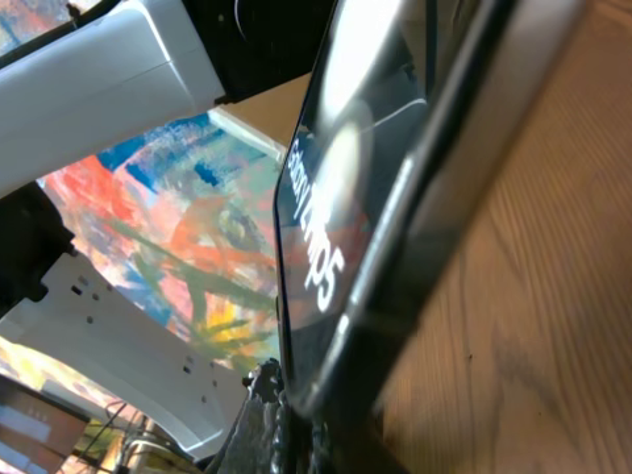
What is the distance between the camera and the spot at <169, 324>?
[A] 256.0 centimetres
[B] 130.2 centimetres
B
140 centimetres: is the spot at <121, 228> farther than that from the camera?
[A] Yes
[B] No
B
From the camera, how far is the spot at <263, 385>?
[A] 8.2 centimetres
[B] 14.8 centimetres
A
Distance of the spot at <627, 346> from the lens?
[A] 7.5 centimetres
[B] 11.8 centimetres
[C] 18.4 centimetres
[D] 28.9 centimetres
D
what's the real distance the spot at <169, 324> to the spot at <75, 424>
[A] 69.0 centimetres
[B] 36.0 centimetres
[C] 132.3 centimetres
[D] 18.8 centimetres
A
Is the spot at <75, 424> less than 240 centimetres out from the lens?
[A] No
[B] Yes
B
